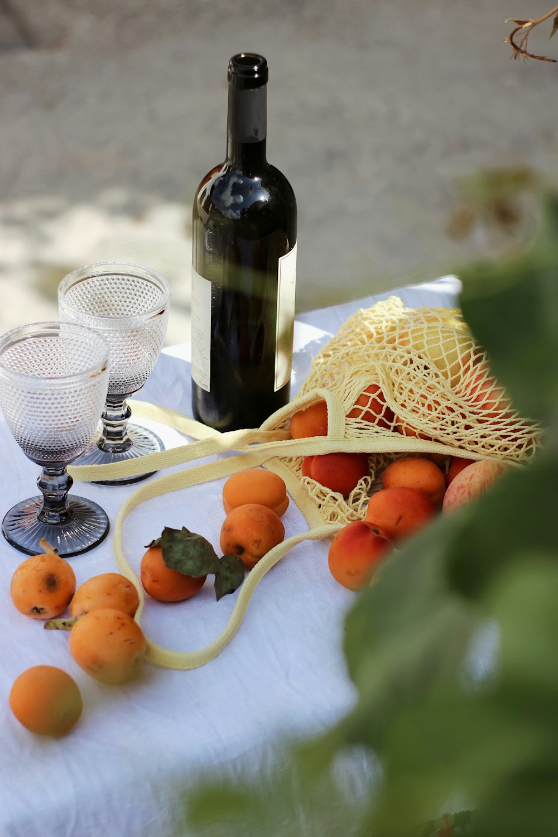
**Question:** The clear textured goblet at (x=130, y=347) — how wide is it in reality?
**Answer:** ~8.2 cm

**Question:** Which is more close to camera, the fruit on tablecloth at (x=43, y=585) or the wine bottle at (x=242, y=267)?
**Answer:** The fruit on tablecloth

**Question:** how wide the wine bottle at (x=242, y=267) is?
**Answer:** ~7.9 cm

**Question:** Would you mind estimating how wide the fruit on tablecloth at (x=43, y=585) is?
**Answer:** ~4.6 cm

**Question:** In the real world, how long is the clear textured goblet at (x=130, y=347)?
**Answer:** ~17.6 cm

**Question:** Tell me if the apricot at (x=108, y=645) would slide into a 12 cm opening without touching the sides. Return a boolean.
**Answer:** True

**Question:** At what distance from the camera does the apricot at (x=108, y=645) appear?
**Answer:** ~82.9 cm

